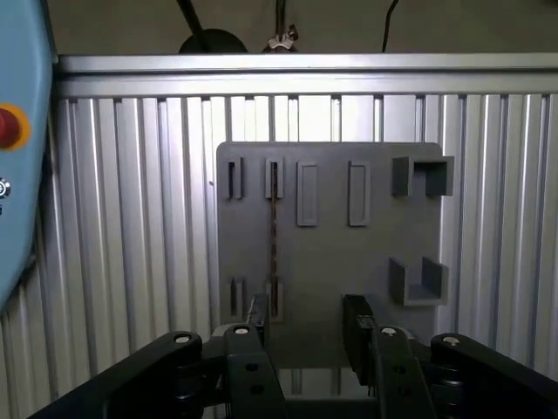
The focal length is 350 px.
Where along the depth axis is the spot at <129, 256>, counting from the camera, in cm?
32.4 cm, roughly.
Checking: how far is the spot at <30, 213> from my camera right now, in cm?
It's about 28.4 cm away.
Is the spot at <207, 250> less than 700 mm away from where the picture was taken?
yep
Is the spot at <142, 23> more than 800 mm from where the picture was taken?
yep
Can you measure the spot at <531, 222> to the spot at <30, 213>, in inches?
Around 17.9 in.
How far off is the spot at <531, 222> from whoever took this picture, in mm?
330 mm from the camera.
